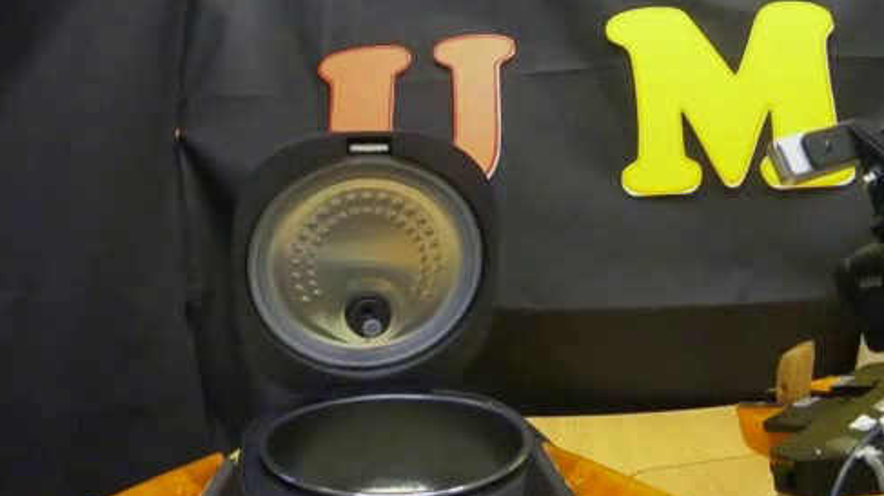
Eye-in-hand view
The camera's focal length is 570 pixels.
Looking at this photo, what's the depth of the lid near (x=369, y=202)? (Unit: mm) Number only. 445
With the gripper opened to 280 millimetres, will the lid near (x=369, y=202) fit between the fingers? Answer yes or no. Yes
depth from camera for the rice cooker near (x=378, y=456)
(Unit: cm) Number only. 40.8
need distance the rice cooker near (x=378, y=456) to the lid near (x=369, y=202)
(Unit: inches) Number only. 8.9
